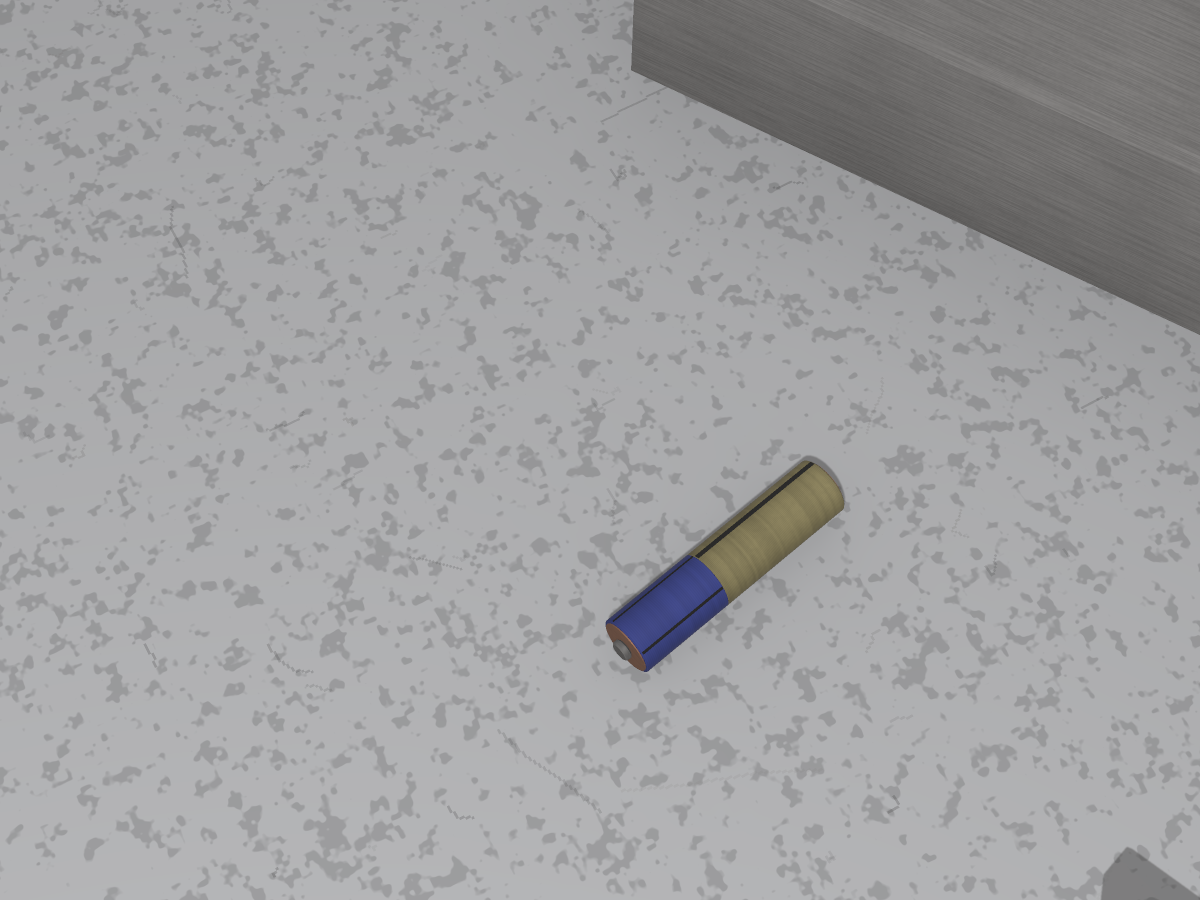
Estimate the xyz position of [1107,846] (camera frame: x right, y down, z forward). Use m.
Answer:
(0.079, 0.062, 0.308)

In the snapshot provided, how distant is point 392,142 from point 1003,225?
11.2 cm

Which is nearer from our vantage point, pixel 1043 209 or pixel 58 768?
pixel 58 768

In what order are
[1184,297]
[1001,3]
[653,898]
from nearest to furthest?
[653,898]
[1184,297]
[1001,3]

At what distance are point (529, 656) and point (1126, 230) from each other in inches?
4.88

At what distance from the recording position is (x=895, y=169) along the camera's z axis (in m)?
0.355

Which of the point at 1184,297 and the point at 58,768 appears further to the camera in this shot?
the point at 1184,297

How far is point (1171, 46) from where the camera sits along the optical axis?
372 mm

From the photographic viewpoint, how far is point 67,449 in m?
0.336

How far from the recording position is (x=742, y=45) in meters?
0.348

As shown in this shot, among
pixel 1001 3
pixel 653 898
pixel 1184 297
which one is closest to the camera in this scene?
pixel 653 898

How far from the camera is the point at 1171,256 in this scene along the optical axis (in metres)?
0.335

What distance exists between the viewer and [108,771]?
31.2cm

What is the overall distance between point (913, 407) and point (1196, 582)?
0.181 feet

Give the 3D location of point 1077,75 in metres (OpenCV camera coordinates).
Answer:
(0.089, -0.070, 0.369)

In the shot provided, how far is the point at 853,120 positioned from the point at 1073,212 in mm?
42

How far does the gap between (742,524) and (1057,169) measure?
0.264 feet

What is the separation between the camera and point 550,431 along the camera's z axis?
33.9 cm

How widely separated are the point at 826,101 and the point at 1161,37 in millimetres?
72

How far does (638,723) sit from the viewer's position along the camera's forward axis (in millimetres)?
316

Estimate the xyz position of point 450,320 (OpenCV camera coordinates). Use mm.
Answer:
(-26, -23, 348)

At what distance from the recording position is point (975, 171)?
0.343 meters
